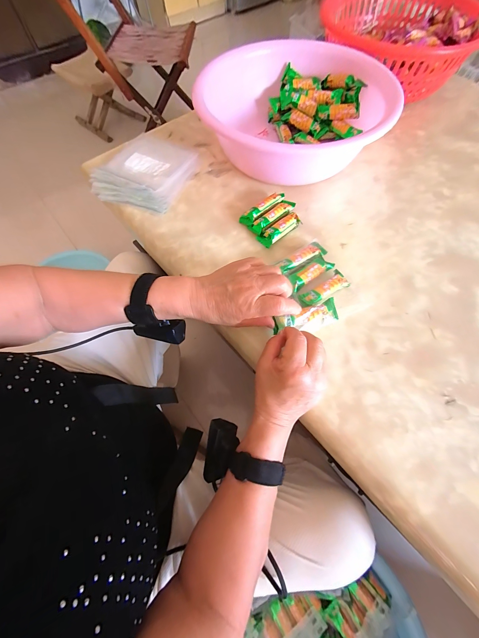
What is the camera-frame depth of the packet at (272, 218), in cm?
43.1
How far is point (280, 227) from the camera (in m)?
0.406
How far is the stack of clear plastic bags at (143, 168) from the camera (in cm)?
48.1
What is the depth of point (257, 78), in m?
0.415
